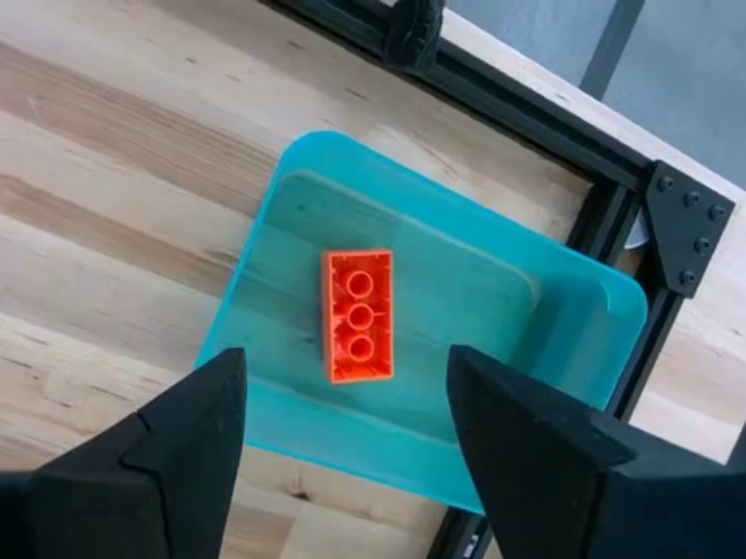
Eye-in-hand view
Tip to tip, the red-orange block measures about seven centimetres.
Looking through the camera, the green tray is about twenty-six centimetres away.
In reality, the red-orange block is four centimetres wide.
From the look of it, the red-orange block is twenty-six centimetres from the camera.
